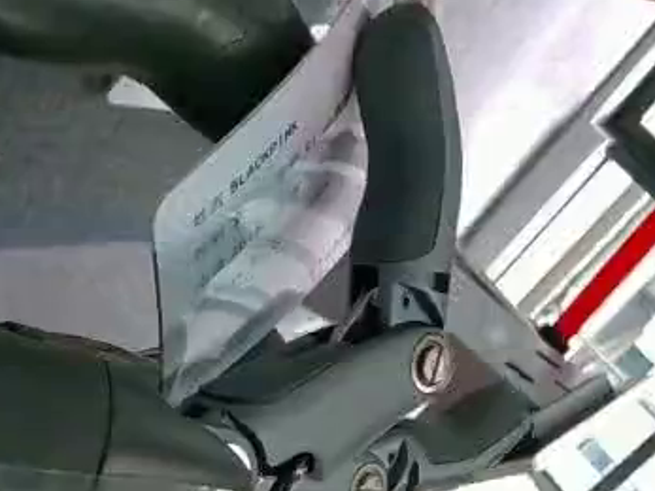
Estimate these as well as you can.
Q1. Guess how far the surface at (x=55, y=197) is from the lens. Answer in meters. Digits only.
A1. 1.753

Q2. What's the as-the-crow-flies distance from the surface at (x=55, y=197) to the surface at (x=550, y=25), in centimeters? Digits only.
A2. 165.3

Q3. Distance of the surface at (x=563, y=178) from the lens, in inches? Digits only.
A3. 135.8

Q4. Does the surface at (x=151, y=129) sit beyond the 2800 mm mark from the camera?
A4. No.

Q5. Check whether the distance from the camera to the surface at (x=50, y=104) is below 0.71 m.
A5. No.

